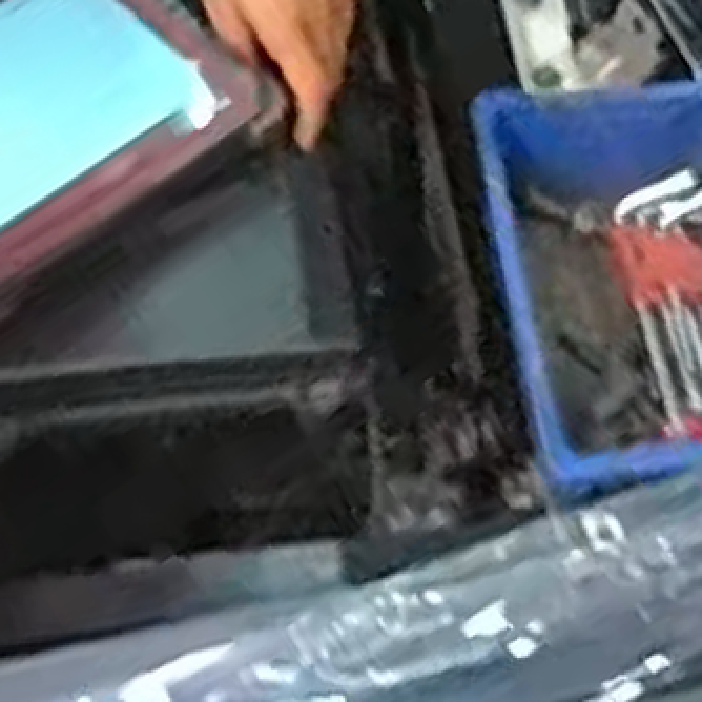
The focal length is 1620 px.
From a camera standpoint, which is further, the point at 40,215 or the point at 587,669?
the point at 40,215

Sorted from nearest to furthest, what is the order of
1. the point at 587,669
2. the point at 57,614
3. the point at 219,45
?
the point at 587,669 → the point at 57,614 → the point at 219,45

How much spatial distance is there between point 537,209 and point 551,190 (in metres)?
0.013

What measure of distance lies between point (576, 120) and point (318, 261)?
16.2cm

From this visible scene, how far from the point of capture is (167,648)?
72.6 cm

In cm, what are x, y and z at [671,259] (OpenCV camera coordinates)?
(16.6, -4.7, 83.6)

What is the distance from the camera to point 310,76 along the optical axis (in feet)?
2.945

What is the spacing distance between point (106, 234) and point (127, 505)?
5.71 inches

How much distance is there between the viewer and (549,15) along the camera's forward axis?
3.281ft

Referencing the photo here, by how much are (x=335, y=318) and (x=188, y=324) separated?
83mm

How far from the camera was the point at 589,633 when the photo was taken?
0.665 metres

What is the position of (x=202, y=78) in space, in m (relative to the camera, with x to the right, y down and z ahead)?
(-0.082, -0.151, 0.893)

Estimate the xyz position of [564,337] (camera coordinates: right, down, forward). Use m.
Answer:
(0.117, -0.008, 0.886)

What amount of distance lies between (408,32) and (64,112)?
11.35 inches

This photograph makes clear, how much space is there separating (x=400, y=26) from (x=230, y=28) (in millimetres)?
208

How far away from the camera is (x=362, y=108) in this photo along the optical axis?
1.072m

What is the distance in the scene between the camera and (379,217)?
3.532ft

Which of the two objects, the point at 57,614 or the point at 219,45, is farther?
the point at 219,45

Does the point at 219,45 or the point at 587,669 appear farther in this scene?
the point at 219,45

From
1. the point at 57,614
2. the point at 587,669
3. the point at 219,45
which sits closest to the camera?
the point at 587,669

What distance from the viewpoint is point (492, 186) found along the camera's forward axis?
0.862 meters

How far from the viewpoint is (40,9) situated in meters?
0.898

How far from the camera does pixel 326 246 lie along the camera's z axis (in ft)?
3.008
